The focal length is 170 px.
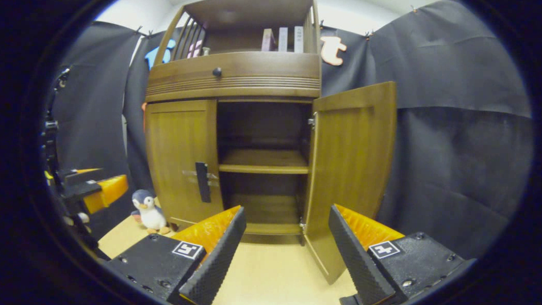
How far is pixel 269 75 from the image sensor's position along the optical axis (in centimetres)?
40.0

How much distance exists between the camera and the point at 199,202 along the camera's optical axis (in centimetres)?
49.2

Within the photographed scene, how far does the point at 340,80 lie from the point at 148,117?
110.0cm

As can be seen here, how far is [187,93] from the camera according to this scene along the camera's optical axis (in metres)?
0.401

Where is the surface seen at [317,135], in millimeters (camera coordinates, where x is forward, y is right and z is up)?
(424, 124, 51)

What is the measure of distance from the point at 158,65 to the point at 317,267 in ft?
3.100

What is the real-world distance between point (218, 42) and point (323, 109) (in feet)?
2.692

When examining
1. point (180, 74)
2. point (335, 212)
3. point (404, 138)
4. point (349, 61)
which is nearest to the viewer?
point (335, 212)

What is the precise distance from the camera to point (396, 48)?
0.599 m

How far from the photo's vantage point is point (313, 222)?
0.464m

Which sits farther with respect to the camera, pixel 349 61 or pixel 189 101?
pixel 349 61

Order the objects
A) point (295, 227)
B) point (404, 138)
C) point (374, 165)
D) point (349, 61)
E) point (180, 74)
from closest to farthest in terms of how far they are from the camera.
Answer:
point (374, 165) < point (180, 74) < point (295, 227) < point (404, 138) < point (349, 61)

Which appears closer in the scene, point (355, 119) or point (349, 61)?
point (355, 119)

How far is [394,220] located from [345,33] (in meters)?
1.571

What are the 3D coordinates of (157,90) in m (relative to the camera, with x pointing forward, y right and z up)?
(0.398, -0.366, 0.212)

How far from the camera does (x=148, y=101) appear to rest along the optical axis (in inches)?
15.97

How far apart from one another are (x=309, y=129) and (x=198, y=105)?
1.136 feet

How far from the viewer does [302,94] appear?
0.414 m

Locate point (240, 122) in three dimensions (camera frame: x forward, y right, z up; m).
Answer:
(0.809, -0.155, 0.171)

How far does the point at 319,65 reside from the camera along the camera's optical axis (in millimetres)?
392

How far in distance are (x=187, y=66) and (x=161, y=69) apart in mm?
107

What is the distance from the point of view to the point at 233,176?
85.3 cm

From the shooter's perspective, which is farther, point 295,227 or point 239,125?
point 239,125
